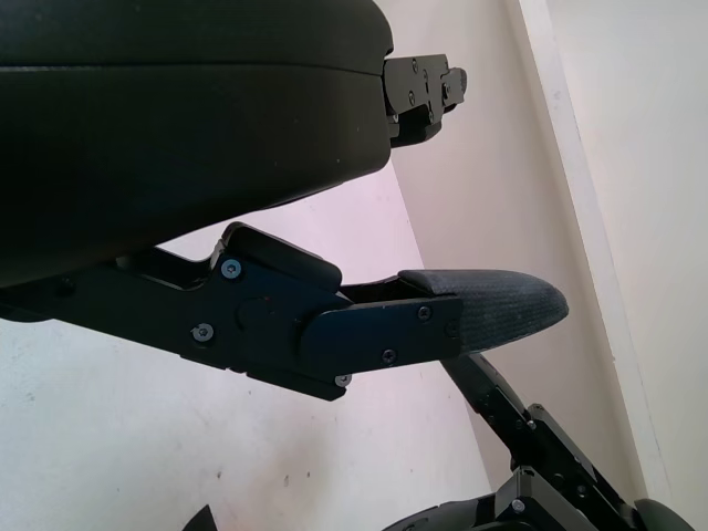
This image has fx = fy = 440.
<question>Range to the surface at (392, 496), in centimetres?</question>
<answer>33.7 centimetres</answer>
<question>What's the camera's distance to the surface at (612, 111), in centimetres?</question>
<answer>46.6 centimetres</answer>
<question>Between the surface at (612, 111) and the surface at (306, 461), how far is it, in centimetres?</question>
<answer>46.7 centimetres</answer>
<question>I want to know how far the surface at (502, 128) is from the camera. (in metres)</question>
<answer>0.424 metres</answer>
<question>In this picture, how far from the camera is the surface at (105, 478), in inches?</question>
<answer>6.2 inches</answer>
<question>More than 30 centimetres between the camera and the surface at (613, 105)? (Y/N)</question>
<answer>Y</answer>
